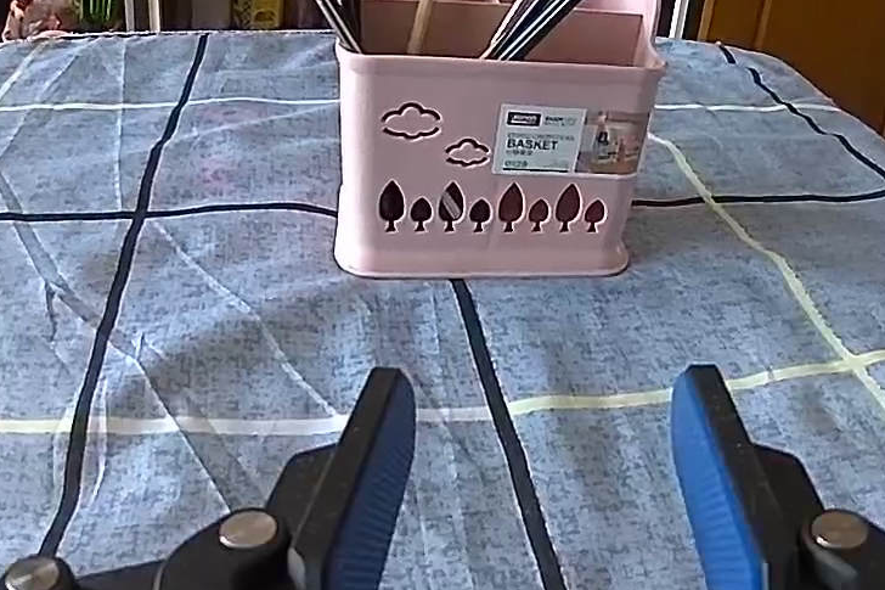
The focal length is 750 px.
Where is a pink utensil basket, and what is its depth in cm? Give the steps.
Location: (472, 166)
Opposite edges: (341, 108), (649, 114)
Size in pixels = √((649 - 341)² + (114 - 108)²) = 308 px
Real size ≈ 13.7 cm
Depth = focal length · real size / size in pixels = 750 · 13.7 / 308 = 33.4 cm
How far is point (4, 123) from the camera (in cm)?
42.5
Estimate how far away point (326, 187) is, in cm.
40.5
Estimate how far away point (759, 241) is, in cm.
41.1
